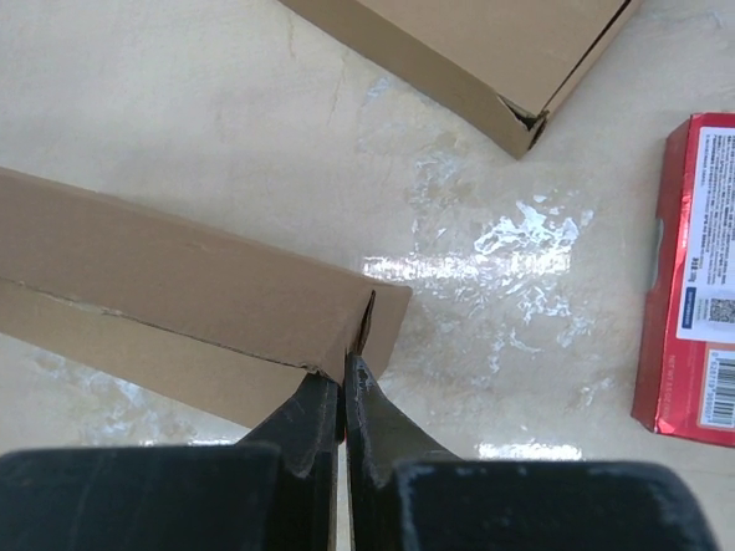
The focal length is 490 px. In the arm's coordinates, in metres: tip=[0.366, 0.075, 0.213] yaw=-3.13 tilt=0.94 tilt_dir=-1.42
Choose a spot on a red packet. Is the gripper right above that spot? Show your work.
Red packet: pixel (692, 274)
Going straight down, the gripper lands at: (398, 346)
Gap right in the image: about 0.171 m
Gap up in the image: about 0.043 m
Image right, in the arm's axes = (cos(yaw), sin(yaw)) = (cos(-3.13), sin(-3.13)) = (-1.000, -0.012)
Image up, in the arm's axes = (-sin(yaw), cos(yaw)) = (0.012, -1.000)
Move = gap right * image right + gap up * image up = 0.171 * (-1.000, -0.012) + 0.043 * (0.012, -1.000) = (-0.170, -0.045) m
New position = tip + move = (0.366, 0.075) + (-0.170, -0.045) = (0.196, 0.030) m
Distance to move = sqrt((-0.170)^2 + (-0.045)^2) = 0.176 m
Lined up (within 0.02 m)? 0.176 >= 0.02, so no
